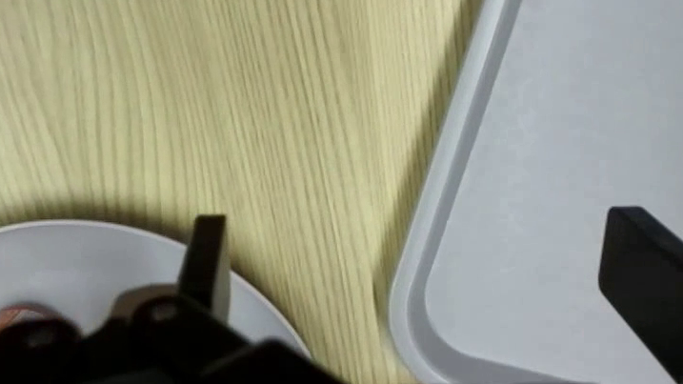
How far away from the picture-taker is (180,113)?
0.33m

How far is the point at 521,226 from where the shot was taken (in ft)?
1.16

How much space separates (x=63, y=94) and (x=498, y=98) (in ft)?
0.68

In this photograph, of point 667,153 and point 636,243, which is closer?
point 636,243

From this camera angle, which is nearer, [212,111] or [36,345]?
[36,345]

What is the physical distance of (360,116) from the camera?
0.34m

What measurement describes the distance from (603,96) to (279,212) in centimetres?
16.4

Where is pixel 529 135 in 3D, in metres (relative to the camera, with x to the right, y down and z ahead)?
(0.089, -0.027, 0.341)

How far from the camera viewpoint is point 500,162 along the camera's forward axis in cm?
34.3

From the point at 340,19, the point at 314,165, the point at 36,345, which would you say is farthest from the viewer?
the point at 314,165

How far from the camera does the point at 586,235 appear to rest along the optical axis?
0.36m

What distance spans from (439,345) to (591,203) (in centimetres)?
10.3

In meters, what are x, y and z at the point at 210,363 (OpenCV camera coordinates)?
(-0.019, 0.024, 0.098)

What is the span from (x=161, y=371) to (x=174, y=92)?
0.24m

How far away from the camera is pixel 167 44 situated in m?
0.32

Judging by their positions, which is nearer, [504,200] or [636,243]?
[636,243]

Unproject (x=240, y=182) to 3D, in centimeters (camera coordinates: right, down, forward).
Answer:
(-5.0, -0.5, 34.2)

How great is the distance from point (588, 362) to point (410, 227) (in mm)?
124

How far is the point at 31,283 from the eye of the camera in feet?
1.14

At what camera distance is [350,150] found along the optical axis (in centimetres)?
34.0

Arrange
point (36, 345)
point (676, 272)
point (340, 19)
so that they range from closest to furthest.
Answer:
point (36, 345) → point (676, 272) → point (340, 19)

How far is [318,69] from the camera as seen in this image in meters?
0.33
